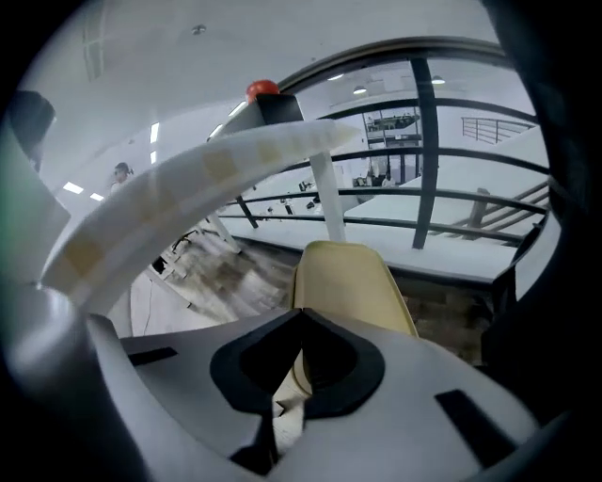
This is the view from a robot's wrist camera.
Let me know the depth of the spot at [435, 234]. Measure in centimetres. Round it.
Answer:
approx. 66 centimetres
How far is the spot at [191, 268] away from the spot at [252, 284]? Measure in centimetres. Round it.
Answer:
approx. 108 centimetres
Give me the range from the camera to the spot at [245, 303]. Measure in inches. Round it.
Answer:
approx. 33 inches
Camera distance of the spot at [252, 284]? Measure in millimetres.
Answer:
approx. 956 millimetres
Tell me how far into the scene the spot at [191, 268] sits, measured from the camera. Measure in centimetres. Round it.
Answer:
approx. 142 centimetres
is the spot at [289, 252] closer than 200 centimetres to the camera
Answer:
yes
